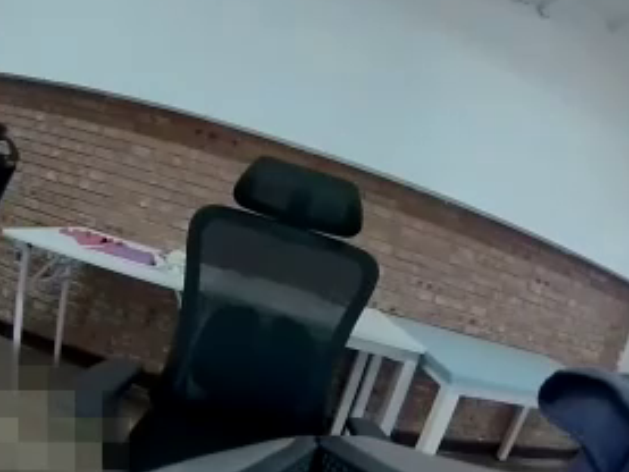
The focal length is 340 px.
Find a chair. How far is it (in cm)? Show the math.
Pixel: (262, 332)
Endpoints: (179, 308), (341, 355)
Span in pixels = sqrt((341 - 179)^2 + (355 - 308)^2) = 169 px
Real span ≈ 42.7 cm
Depth = focal length * real span / span in pixels = 340 * 42.7 / 169 = 85.9 cm
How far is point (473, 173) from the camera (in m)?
1.567
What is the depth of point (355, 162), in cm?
150.9
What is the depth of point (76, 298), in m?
1.565
